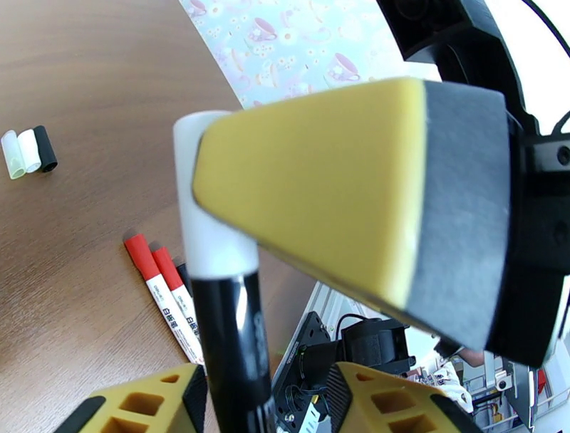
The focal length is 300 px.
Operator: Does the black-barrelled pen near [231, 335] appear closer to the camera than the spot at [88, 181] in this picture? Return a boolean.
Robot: True
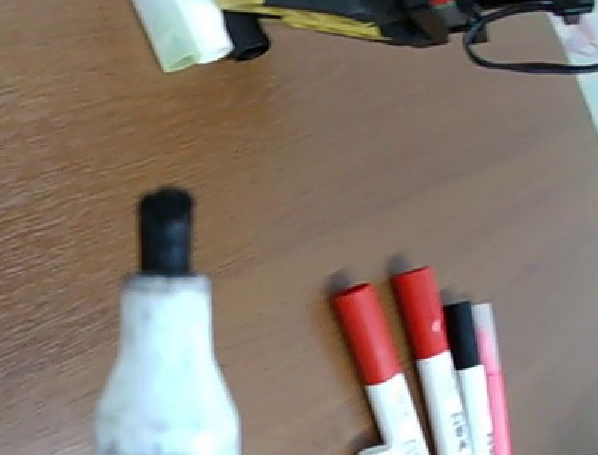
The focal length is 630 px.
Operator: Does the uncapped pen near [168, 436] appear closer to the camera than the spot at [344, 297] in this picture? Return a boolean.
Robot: True
